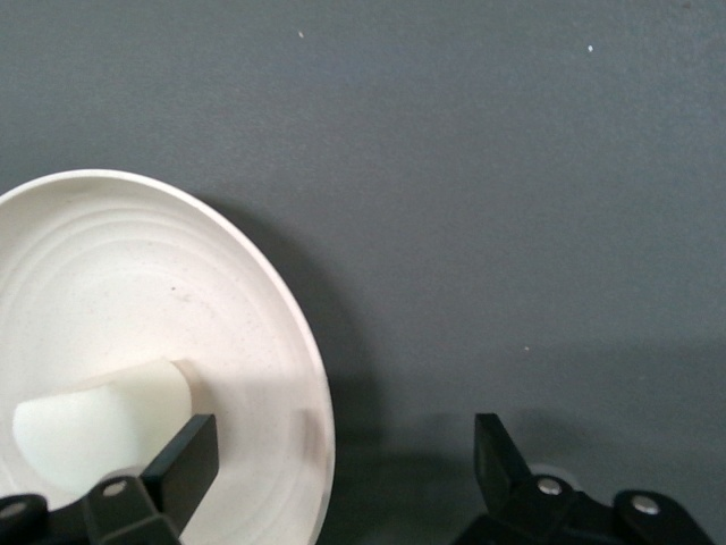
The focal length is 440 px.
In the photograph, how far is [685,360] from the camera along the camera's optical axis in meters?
0.15

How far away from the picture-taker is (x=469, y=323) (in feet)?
0.54

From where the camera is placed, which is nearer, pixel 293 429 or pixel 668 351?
pixel 668 351

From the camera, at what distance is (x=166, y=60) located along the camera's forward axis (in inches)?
7.23

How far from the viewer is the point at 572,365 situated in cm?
15.8

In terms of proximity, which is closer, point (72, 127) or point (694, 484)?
point (694, 484)

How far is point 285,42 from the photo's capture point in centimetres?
17.2

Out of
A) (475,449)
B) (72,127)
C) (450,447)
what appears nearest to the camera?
(475,449)

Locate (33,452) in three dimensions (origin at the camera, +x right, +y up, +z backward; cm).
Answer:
(-12.1, -6.5, -15.8)

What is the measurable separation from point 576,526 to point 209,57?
0.20 m

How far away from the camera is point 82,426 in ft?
0.51

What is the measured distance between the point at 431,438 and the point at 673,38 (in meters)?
0.16

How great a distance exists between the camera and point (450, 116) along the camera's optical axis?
16.1 cm

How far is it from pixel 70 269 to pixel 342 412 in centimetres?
13.5

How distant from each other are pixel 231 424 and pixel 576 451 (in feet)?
0.44

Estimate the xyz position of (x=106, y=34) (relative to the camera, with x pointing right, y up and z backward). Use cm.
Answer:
(-11.3, 10.4, -18.9)

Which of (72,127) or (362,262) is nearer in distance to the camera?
(362,262)

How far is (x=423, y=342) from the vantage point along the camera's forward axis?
168mm

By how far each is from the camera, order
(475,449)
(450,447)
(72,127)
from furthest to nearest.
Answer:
(72,127)
(450,447)
(475,449)

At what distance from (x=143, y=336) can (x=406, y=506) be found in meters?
0.13

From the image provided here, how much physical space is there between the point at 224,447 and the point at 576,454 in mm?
140

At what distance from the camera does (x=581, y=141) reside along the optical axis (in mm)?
153

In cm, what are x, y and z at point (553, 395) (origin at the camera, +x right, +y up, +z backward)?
(6.8, -4.4, -16.0)
